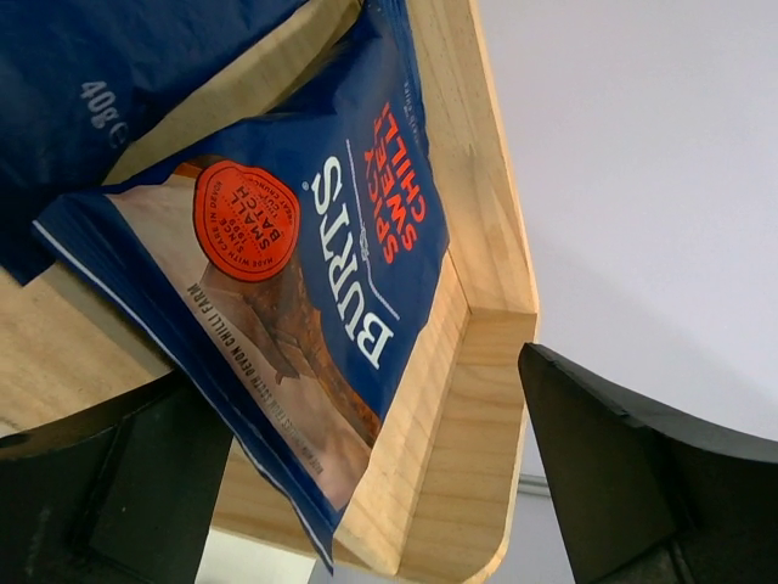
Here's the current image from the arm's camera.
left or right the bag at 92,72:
left
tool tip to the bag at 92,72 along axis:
1 centimetre
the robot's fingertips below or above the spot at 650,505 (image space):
above
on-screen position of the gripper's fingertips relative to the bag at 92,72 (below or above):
below
